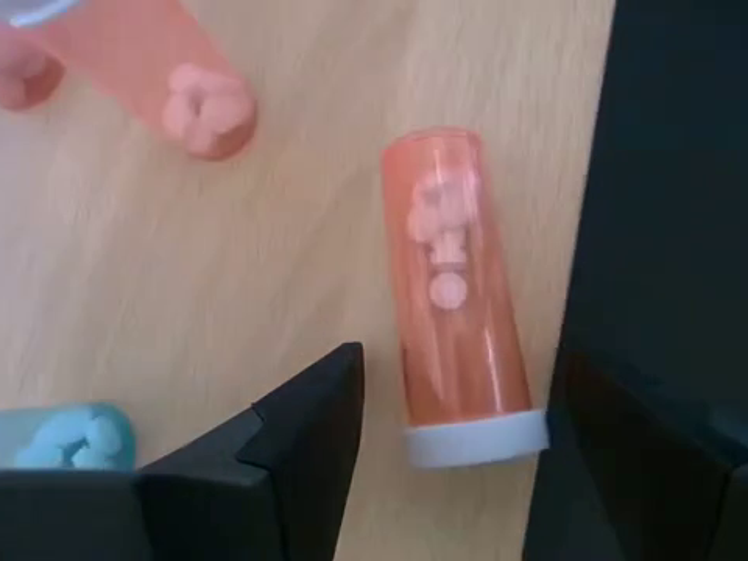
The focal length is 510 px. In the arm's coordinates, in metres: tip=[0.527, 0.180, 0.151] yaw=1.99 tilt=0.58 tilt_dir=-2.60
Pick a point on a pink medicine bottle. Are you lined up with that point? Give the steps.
Pink medicine bottle: pixel (452, 281)
Going straight down, the gripper lands at: (466, 373)
Gap right in the picture ≈ -0.003 m
Gap up in the picture ≈ 0.019 m
Picture right, in the arm's axes = (cos(yaw), sin(yaw)) = (cos(1.99), sin(1.99)) = (-0.407, 0.913)
Picture up, in the arm's axes = (-sin(yaw), cos(yaw)) = (-0.913, -0.407)
Move = gap right * picture right + gap up * picture up = -0.003 * (-0.407, 0.913) + 0.019 * (-0.913, -0.407) = (-0.016, -0.010) m
New position = tip + move = (0.527, 0.180) + (-0.016, -0.010) = (0.511, 0.170) m
Length of the move = sqrt((-0.016)^2 + (-0.010)^2) = 0.019 m
Lined up (within 0.02 m)? 0.019 < 0.02, so yes
